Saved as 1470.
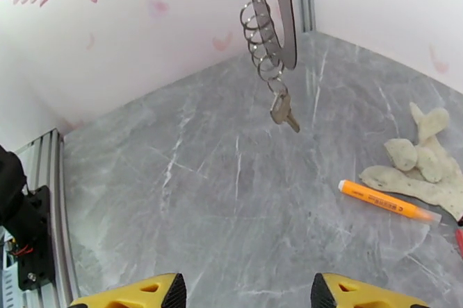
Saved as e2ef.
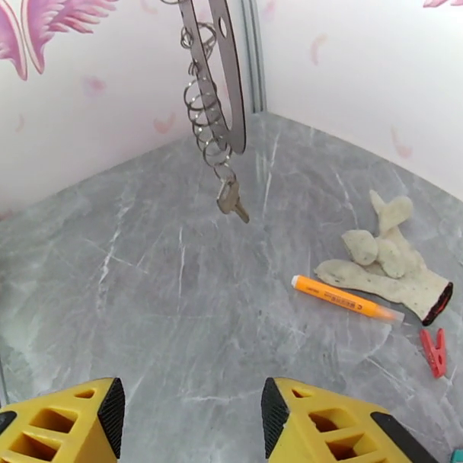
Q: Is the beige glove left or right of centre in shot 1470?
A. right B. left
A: A.
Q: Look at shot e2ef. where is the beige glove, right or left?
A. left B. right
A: B.
